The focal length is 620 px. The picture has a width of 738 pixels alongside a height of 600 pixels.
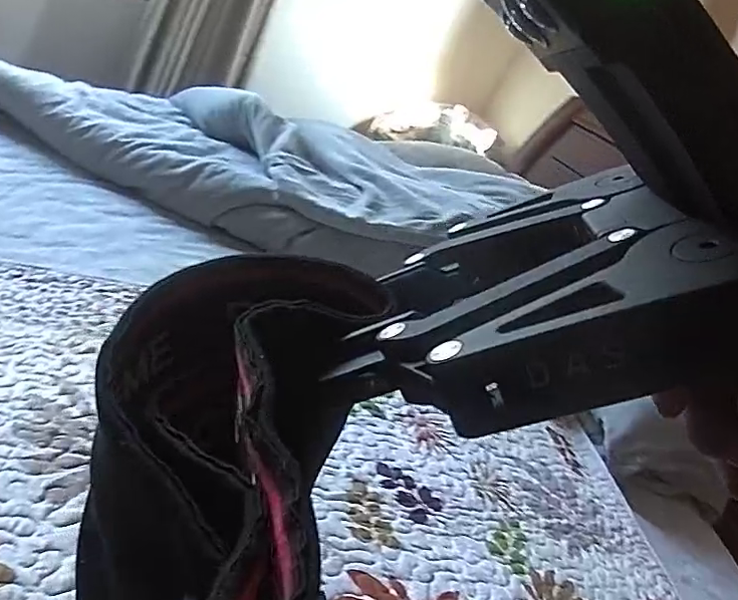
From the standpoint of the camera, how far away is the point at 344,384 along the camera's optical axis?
155 millimetres

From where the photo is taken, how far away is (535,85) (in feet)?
7.229

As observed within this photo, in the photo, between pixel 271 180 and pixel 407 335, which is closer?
pixel 407 335

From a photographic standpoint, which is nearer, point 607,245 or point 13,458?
point 607,245

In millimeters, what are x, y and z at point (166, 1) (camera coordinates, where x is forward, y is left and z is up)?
(1728, 576, 985)

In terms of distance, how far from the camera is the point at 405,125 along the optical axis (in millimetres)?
2188

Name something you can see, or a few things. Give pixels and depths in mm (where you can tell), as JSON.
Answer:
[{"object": "grey blanket", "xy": [154, 138], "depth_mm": 1172}, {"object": "black pants", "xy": [213, 450]}]

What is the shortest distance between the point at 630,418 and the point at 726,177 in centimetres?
90.7

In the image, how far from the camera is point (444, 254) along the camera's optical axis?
197 millimetres

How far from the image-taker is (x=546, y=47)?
5.78 inches

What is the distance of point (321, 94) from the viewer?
2.155m

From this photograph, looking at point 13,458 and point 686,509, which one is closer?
point 13,458

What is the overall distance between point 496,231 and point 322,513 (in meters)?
0.433

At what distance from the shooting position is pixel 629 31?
10.7cm

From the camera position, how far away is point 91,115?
1179 mm

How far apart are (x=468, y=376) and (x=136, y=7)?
2116 millimetres

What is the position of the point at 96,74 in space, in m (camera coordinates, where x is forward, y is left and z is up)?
(1.873, 0.869, 0.820)

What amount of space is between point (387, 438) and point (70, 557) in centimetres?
41.7
